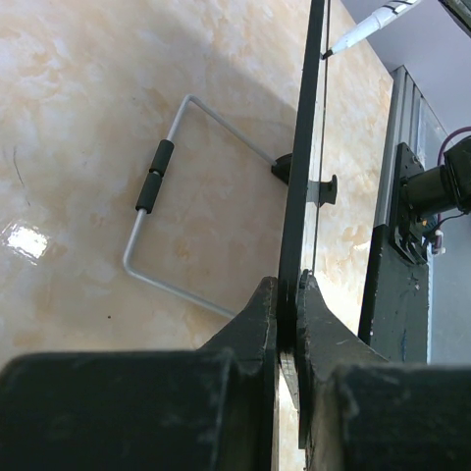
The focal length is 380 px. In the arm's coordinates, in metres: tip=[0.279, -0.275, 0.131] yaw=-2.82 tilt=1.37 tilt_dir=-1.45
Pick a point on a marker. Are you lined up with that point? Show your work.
Marker: at (384, 15)
Where the gripper would land if it went straight down: (149, 327)
Offset right in the picture ≈ 0.037 m
Offset up in the picture ≈ 0.153 m
Picture right, in the arm's axes = (cos(yaw), sin(yaw)) = (cos(-2.82), sin(-2.82)) = (-0.949, -0.316)
Picture up, in the arm's axes = (-sin(yaw), cos(yaw)) = (0.316, -0.949)
Move = offset right · picture right + offset up · picture up = 0.037 · (-0.949, -0.316) + 0.153 · (0.316, -0.949) = (0.013, -0.157) m
Target = tip + move = (0.279, -0.275) + (0.013, -0.157) = (0.292, -0.432) m
Length of the move = √(0.013² + (-0.157)²) = 0.158 m
Lined up (within 0.02 m)? 0.158 ≥ 0.02, so no
